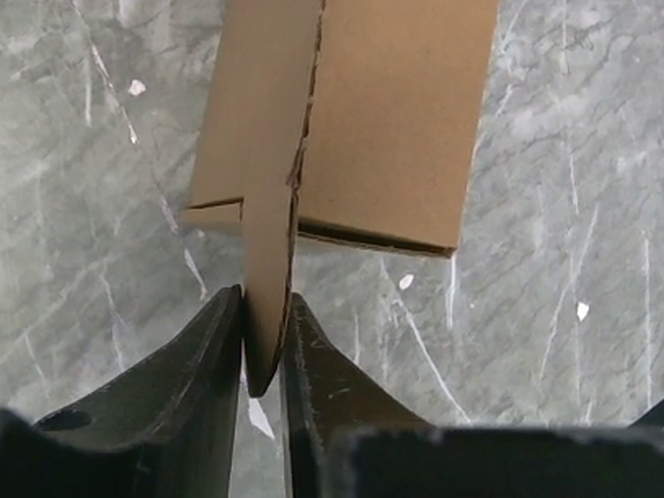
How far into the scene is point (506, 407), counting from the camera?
about 32 centimeters
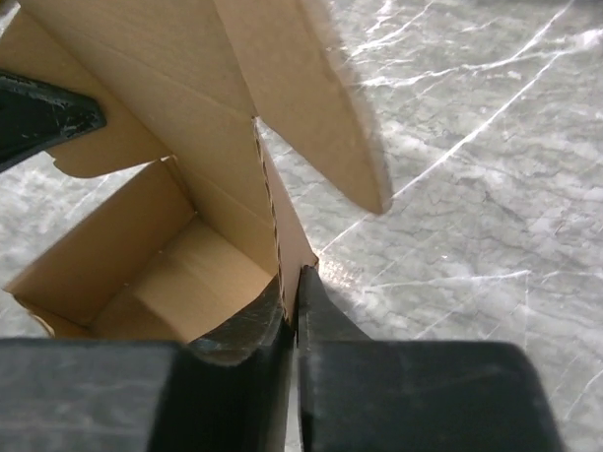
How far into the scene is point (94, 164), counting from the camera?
about 20 centimeters
